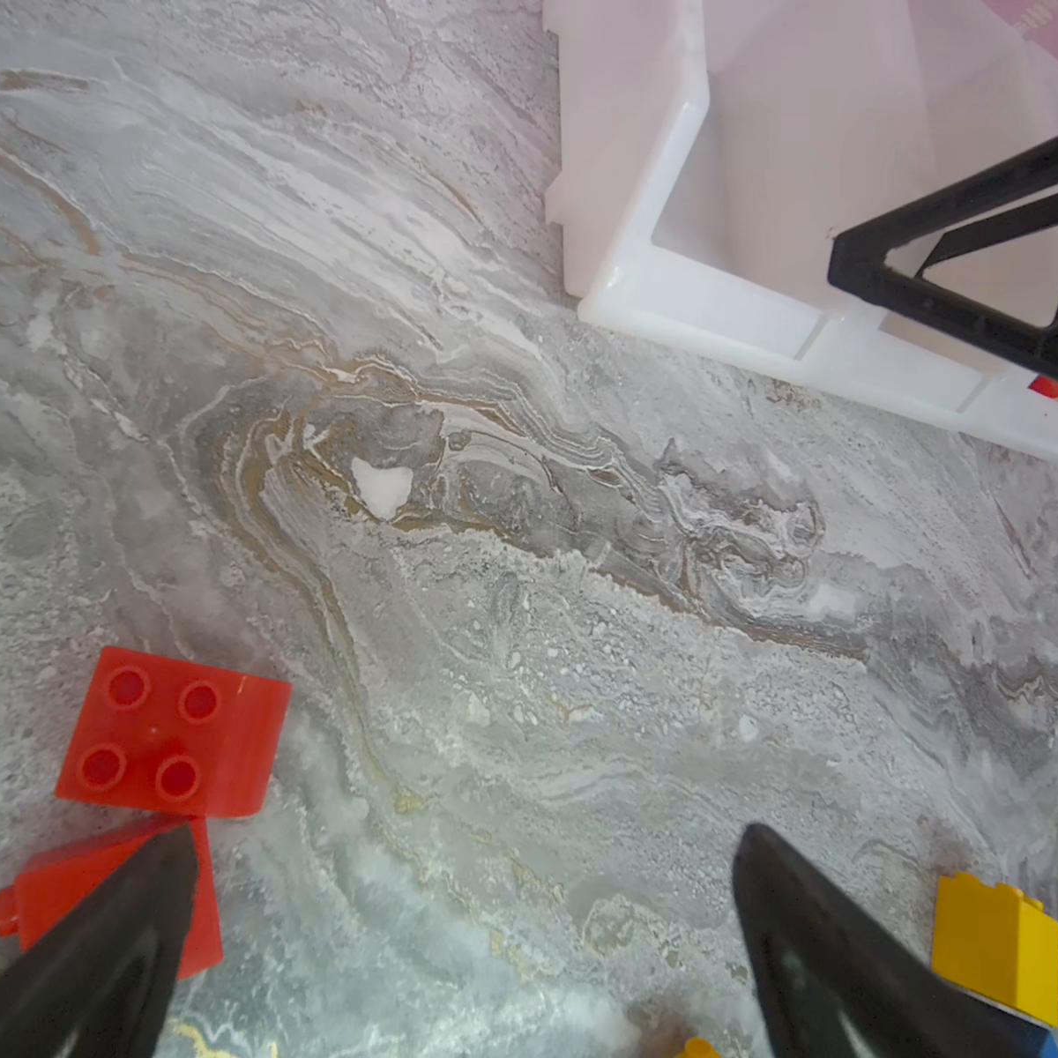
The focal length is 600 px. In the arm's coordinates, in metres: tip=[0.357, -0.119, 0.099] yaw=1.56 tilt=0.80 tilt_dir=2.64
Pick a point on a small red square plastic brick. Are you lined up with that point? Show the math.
Small red square plastic brick: at (180, 729)
Spot straight below the gripper: (324, 772)
Offset right in the image ≈ -0.040 m
Offset up in the image ≈ 0.015 m
Image right, in the arm's axes = (cos(yaw), sin(yaw)) = (cos(1.56), sin(1.56)) = (0.011, 1.000)
Image up, in the arm's axes = (-sin(yaw), cos(yaw)) = (-1.000, 0.011)
Move = offset right * image right + offset up * image up = -0.040 * (0.011, 1.000) + 0.015 * (-1.000, 0.011) = (-0.015, -0.040) m
Target = tip + move = (0.357, -0.119) + (-0.015, -0.040) = (0.342, -0.159) m
Length of the move = sqrt((-0.015)^2 + (-0.040)^2) = 0.043 m
Lined up (within 0.02 m)? 0.043 >= 0.02, so no
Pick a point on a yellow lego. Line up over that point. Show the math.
Yellow lego: at (996, 935)
Spot straight below the gripper: (324, 772)
Offset right in the image ≈ 0.289 m
Offset up in the image ≈ -0.081 m
Image right, in the arm's axes = (cos(yaw), sin(yaw)) = (cos(1.56), sin(1.56)) = (0.011, 1.000)
Image up, in the arm's axes = (-sin(yaw), cos(yaw)) = (-1.000, 0.011)
Move = offset right * image right + offset up * image up = 0.289 * (0.011, 1.000) + (-0.081) * (-1.000, 0.011) = (0.084, 0.288) m
Target = tip + move = (0.357, -0.119) + (0.084, 0.288) = (0.441, 0.169) m
Length of the move = sqrt(0.084^2 + 0.288^2) = 0.300 m
Lined up before the move (within 0.02 m)? 0.300 >= 0.02, so no
